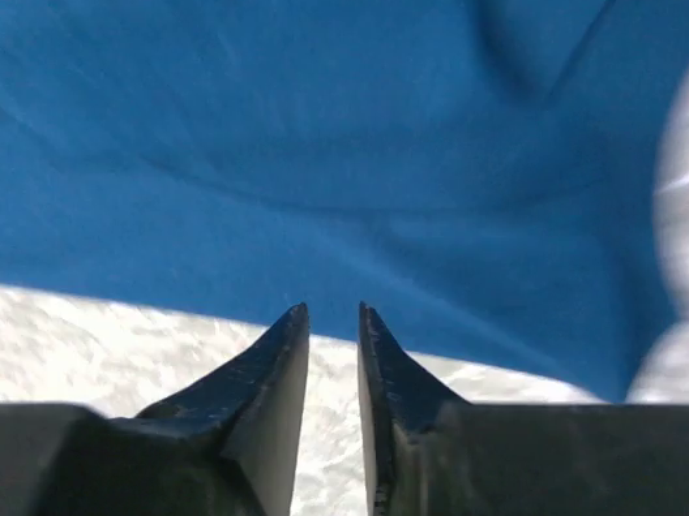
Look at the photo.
dist the surface at (52, 372) to the surface at (577, 504)?
[A] 15.1 in
[B] 32.9 in
[C] 6.9 in
Answer:
A
Estimate the distance from the camera to the surface at (234, 136).
[A] 8.1 in
[B] 13.5 in
[C] 4.9 in
Answer:
A
Distance of the surface at (52, 372) from the lens?
[A] 13.5 in
[B] 4.2 in
[C] 7.5 in
Answer:
A
Work out how far the surface at (428, 41) is from the surface at (302, 508).
[A] 12.1 in
[B] 23.7 in
[C] 46.3 in
Answer:
A
